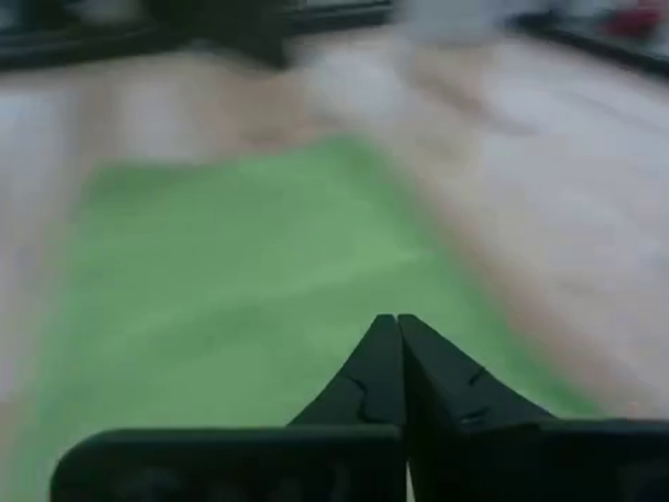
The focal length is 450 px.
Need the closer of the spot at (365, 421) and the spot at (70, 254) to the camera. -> The spot at (365, 421)
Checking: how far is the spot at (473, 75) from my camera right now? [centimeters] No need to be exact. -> 47 centimetres
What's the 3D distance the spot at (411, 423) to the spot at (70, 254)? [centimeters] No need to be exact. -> 24 centimetres
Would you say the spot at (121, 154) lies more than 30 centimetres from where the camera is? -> Yes
